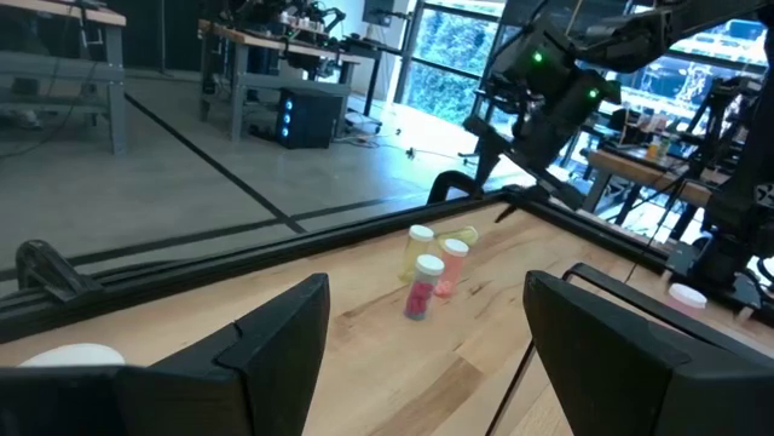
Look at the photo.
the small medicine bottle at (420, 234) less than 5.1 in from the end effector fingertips nope
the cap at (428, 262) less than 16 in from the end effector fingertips yep
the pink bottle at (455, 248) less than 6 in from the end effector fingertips nope
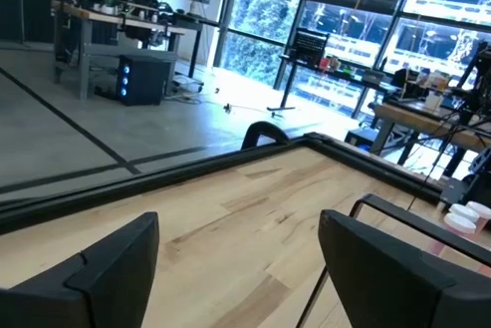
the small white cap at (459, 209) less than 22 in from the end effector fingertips yep
